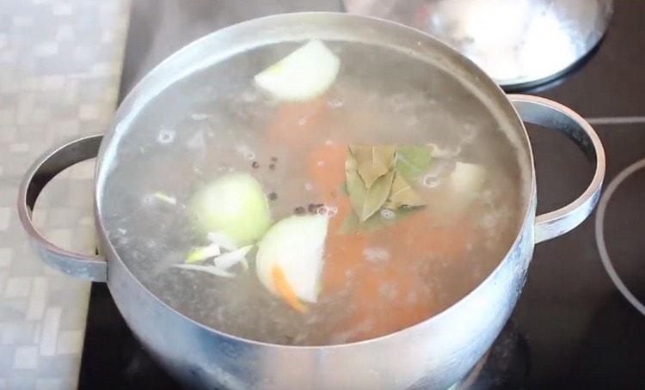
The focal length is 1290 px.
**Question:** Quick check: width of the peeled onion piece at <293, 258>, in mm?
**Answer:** 35

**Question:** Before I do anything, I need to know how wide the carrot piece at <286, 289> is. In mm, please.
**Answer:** 8

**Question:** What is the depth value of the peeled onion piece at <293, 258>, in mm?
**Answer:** 698

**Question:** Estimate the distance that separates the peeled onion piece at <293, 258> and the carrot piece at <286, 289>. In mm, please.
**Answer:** 19

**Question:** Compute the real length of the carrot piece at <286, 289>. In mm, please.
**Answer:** 29

